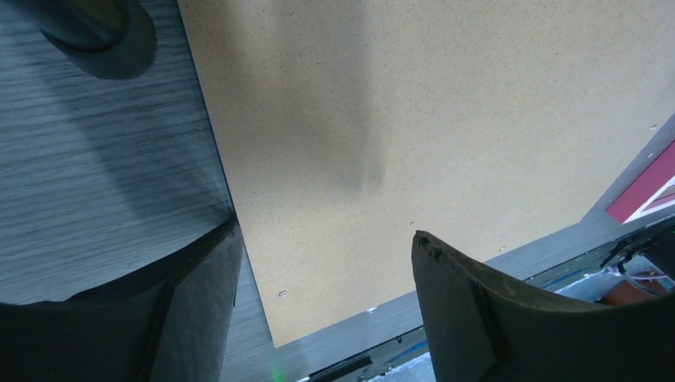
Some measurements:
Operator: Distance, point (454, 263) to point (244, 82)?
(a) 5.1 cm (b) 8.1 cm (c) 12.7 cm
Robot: (b)
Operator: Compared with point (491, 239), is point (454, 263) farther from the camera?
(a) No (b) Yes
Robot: (a)
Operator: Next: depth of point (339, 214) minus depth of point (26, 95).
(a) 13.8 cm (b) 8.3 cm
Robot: (b)
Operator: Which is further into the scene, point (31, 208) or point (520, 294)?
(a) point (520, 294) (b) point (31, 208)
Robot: (b)
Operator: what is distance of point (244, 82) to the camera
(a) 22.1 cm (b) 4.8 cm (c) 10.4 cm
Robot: (c)
